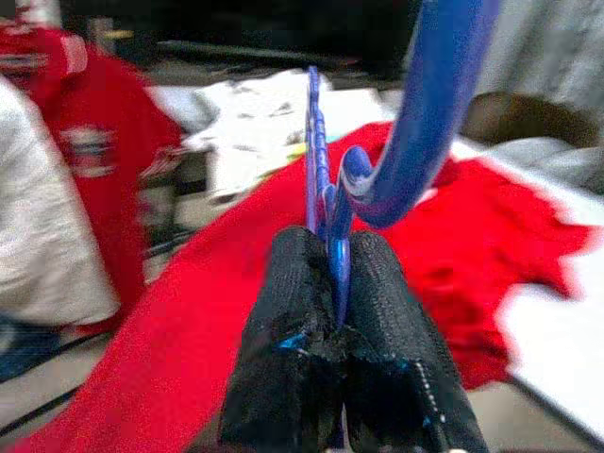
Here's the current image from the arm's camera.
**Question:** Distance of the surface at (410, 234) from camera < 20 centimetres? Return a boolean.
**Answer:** False

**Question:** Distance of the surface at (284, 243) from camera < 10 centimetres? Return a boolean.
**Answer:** True

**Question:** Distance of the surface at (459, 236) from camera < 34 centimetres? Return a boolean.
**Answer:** False

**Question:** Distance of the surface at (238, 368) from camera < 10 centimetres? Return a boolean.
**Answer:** True

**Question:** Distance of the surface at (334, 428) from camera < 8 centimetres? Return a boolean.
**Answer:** True

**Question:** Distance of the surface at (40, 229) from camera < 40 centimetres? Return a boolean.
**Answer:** False

